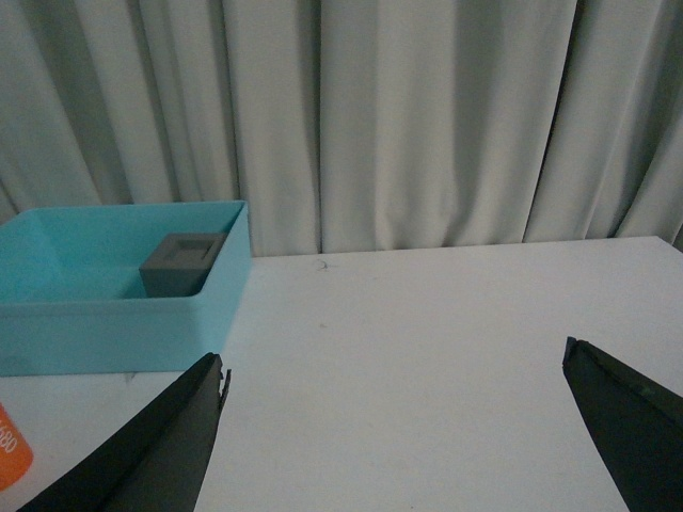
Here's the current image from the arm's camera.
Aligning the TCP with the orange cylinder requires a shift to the left.
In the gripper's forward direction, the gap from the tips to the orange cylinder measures 15.0 cm.
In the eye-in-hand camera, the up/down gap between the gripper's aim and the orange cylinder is 24.4 cm down.
